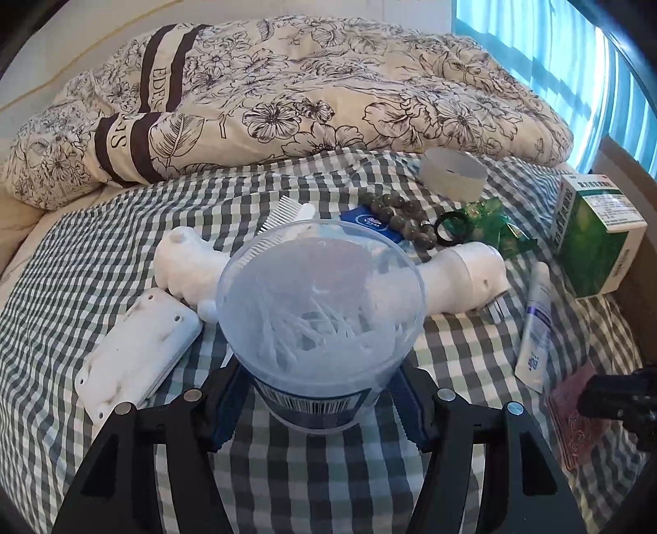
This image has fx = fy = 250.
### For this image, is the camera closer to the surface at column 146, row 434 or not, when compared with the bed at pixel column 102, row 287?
yes

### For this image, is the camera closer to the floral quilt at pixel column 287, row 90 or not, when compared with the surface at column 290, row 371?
no

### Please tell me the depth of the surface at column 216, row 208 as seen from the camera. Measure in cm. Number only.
23.1

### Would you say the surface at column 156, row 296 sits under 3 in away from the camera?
no

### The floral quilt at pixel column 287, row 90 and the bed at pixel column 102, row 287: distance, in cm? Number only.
35.9

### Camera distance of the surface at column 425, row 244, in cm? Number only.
19.4

